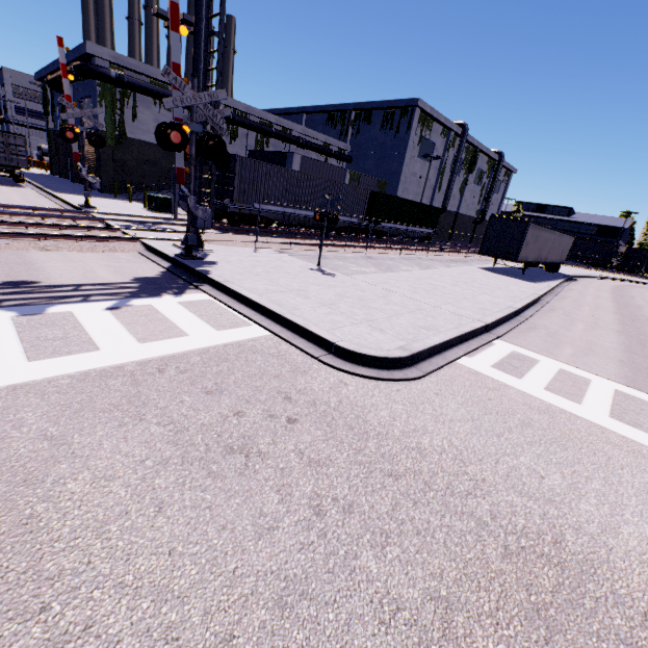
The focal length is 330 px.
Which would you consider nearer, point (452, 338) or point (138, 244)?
point (452, 338)

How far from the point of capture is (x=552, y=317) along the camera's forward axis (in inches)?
518

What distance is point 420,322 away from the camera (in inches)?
334

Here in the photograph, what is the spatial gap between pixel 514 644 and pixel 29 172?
55038mm

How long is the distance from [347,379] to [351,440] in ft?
5.11

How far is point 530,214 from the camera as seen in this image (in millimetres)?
69211

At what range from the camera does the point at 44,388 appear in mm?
4105

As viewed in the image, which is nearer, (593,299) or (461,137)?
(593,299)

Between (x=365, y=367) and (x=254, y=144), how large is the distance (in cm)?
3840

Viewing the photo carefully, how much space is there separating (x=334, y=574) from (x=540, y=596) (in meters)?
1.71

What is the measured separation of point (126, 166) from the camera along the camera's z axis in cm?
2990

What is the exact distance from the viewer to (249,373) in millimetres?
5239

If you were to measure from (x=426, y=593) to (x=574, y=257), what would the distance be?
6715cm

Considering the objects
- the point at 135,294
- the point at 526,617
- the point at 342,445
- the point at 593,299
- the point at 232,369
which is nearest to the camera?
the point at 526,617

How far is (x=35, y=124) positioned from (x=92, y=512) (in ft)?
286

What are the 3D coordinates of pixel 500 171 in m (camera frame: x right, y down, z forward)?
(34.56, -29.87, 64.48)

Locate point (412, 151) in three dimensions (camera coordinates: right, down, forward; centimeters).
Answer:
(1134, -2212, 4236)

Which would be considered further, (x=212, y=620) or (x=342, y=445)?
(x=342, y=445)

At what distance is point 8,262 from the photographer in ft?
27.2

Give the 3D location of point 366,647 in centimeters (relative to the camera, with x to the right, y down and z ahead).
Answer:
(28, 214, 222)

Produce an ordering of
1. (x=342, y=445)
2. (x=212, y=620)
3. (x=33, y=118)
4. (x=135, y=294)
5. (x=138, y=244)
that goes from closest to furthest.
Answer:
(x=212, y=620), (x=342, y=445), (x=135, y=294), (x=138, y=244), (x=33, y=118)

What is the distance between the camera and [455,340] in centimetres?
795

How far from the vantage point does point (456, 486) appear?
3.72 m
